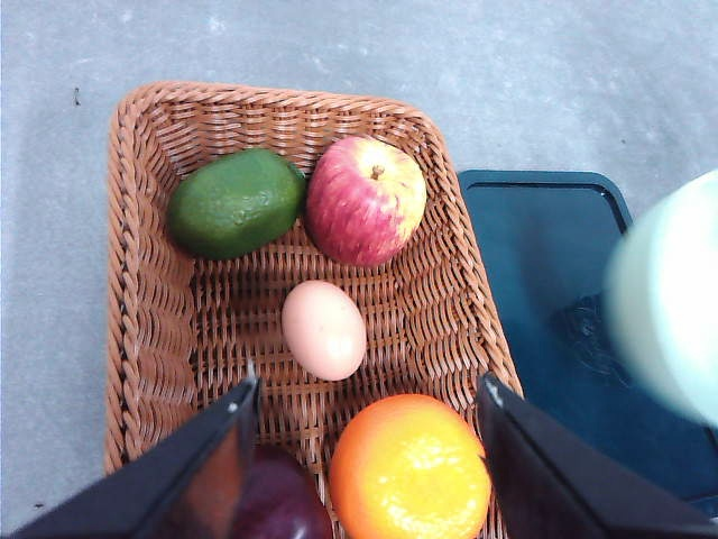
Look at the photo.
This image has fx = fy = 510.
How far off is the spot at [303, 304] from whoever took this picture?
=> 275 millimetres
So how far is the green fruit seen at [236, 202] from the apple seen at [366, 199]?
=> 70 millimetres
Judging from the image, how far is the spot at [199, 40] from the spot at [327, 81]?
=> 101 millimetres
